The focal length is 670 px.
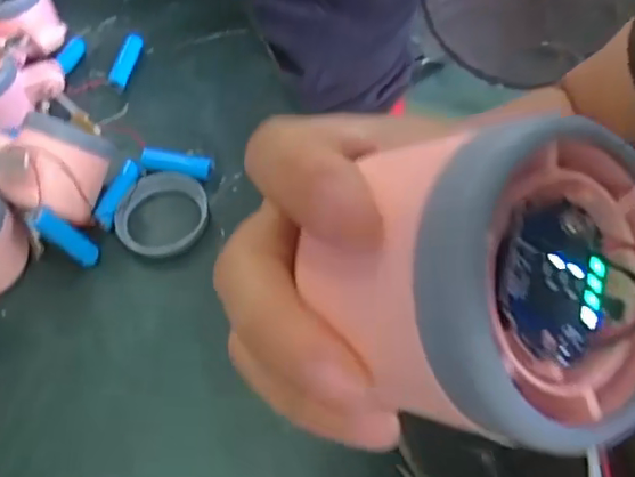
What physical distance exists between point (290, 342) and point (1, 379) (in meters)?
0.294

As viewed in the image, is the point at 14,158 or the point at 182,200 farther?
the point at 182,200

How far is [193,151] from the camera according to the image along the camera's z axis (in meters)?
0.444

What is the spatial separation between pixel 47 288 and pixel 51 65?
0.543ft

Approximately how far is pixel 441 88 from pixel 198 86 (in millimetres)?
1138

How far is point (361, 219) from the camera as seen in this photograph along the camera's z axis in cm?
12.0

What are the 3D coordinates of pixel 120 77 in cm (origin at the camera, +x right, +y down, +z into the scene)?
(-15.1, -12.3, 49.0)

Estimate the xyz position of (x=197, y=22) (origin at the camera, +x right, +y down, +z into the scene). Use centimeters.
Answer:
(-9.9, -17.9, 53.5)

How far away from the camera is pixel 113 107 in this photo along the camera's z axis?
1.584 ft

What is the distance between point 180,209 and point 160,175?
0.090 ft

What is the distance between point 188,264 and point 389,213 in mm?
296

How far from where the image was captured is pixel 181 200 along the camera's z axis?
1.400 ft

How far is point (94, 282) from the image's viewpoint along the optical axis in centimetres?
39.7

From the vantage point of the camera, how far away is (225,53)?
0.504 meters

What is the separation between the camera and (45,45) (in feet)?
1.593

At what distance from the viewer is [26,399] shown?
350 millimetres

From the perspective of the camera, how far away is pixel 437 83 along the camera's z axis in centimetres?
154.2

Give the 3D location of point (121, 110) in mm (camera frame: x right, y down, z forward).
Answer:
(-144, -94, 473)

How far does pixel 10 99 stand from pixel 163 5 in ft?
0.526
